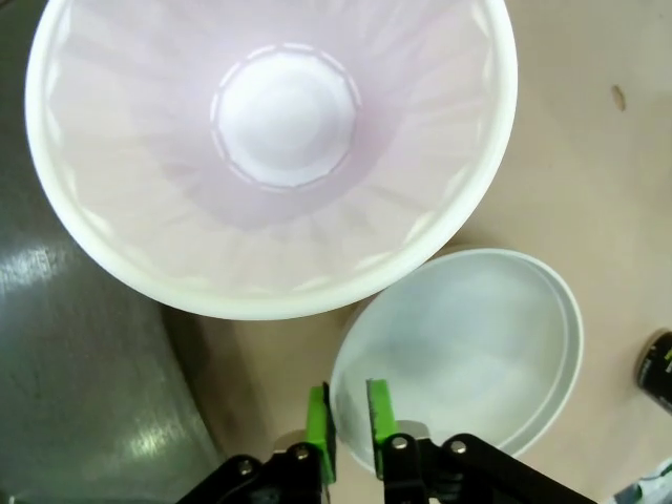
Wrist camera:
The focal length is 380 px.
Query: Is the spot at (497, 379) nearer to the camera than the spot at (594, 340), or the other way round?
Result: The spot at (497, 379).
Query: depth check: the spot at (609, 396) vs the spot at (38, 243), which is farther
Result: The spot at (609, 396).
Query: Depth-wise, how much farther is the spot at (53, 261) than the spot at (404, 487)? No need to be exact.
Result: About 8 centimetres.
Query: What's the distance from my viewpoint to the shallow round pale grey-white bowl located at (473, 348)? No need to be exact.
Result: About 18 centimetres.
